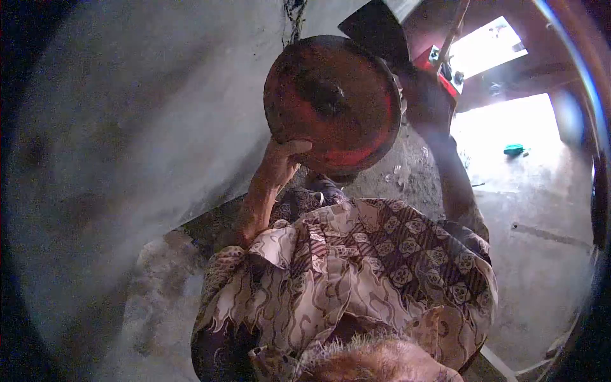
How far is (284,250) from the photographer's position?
285mm

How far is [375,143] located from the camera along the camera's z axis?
0.400m

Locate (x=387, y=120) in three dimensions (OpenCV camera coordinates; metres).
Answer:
(0.184, -0.177, 0.394)

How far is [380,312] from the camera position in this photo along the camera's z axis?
166 millimetres

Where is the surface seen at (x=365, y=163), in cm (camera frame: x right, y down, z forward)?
(12.9, -7.8, 40.8)

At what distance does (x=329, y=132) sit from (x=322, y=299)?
0.301 metres

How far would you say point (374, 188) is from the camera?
8.792ft

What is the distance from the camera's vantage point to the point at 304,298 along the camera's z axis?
0.639 ft

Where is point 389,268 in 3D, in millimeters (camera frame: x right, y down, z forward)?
(115, 96, 240)

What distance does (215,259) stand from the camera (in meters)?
0.331

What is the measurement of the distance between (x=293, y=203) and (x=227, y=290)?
0.378 metres

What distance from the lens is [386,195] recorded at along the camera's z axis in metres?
2.616

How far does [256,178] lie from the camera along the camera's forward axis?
1.200ft

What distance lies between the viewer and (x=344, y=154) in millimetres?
391
